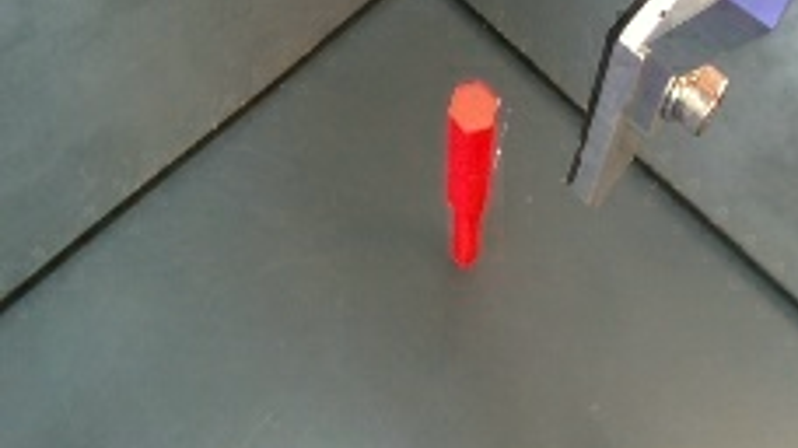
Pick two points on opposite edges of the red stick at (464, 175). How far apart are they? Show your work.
Actual size ≈ 2.2 cm
Opposite edges: (446, 175), (491, 175)
Apparent size = 491 − 446 = 45 px
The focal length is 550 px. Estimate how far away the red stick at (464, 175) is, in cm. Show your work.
Depth = focal length × actual size / apparent size = 550 × 2.2 / 45 = 26.9 cm
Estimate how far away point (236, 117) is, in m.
0.37
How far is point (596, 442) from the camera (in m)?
0.28
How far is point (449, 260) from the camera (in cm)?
32.5
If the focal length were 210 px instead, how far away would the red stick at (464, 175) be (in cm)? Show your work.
Depth = focal length × actual size / apparent size = 210 × 2.2 / 45 = 10.3 cm
